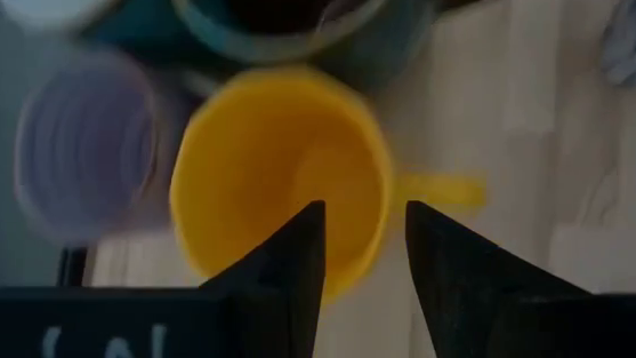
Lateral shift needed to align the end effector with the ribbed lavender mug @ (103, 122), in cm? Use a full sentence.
In the left-right direction, the ribbed lavender mug @ (103, 122) is displaced from the claw by 11.0cm to the left.
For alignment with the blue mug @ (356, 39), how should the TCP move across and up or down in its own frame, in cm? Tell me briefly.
Move 0.4cm to the left and 5.0cm up.
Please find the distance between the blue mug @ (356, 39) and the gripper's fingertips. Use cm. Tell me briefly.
Straight-line range from the fingertips to the blue mug @ (356, 39): 6.1cm.
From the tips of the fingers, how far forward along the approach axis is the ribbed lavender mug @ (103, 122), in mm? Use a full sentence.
The fingertips would draw level with the ribbed lavender mug @ (103, 122) after a forward move of 55mm.
